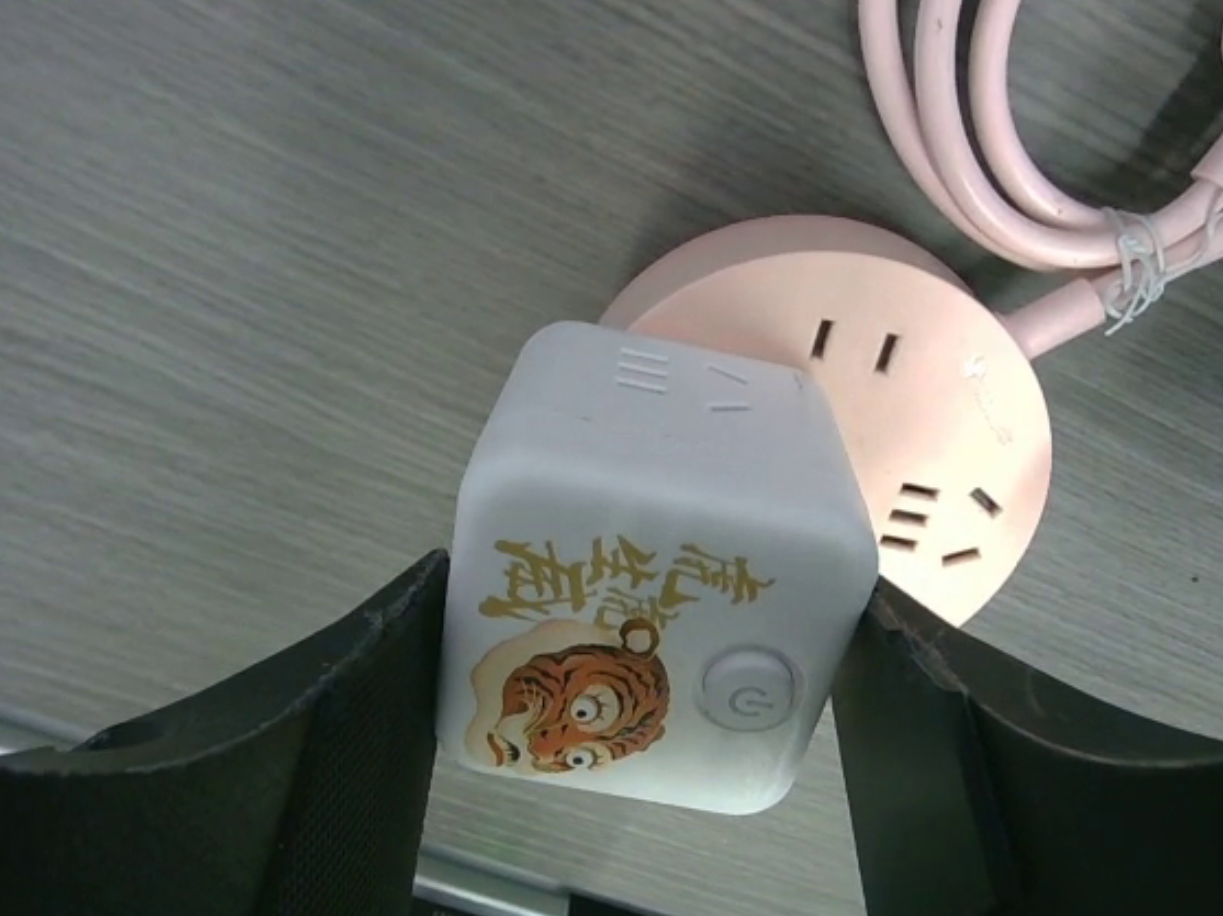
1 in wide hole, the white plug cube located at (x=662, y=548) pass or not
(yes/no)
Answer:
No
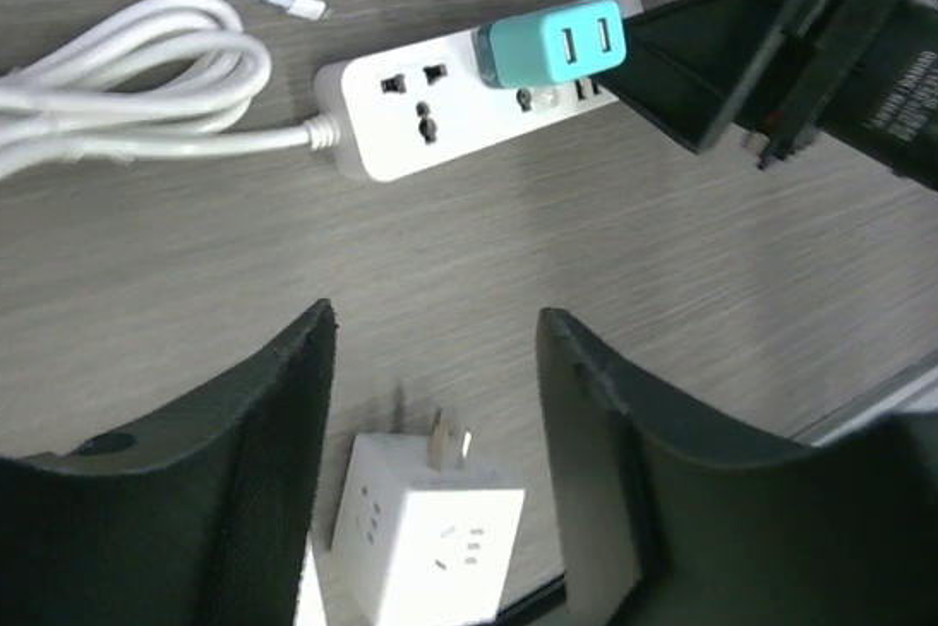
0.46 in wide hole, the teal plug pass or not
(yes/no)
Answer:
No
